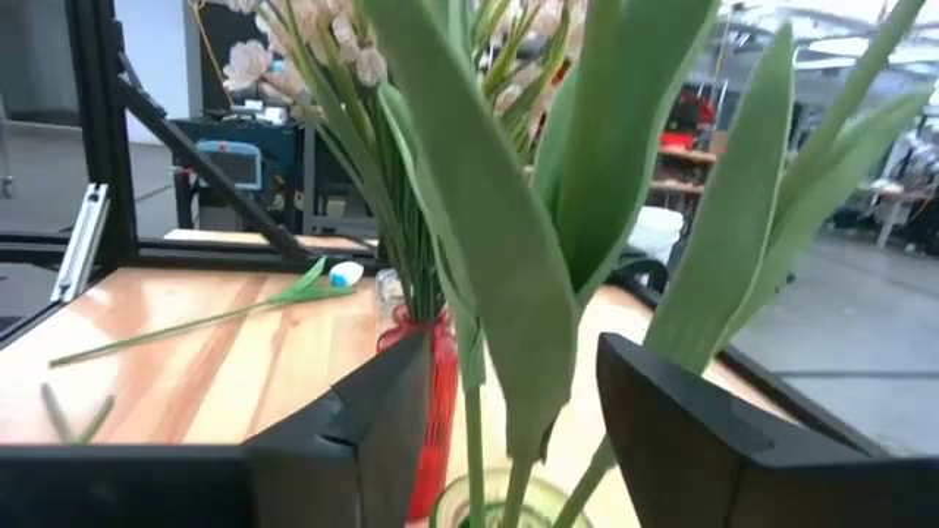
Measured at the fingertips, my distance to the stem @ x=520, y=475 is 35mm.
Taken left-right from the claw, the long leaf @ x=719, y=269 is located 42mm to the right.
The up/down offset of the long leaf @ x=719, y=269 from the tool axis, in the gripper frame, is 19mm up.
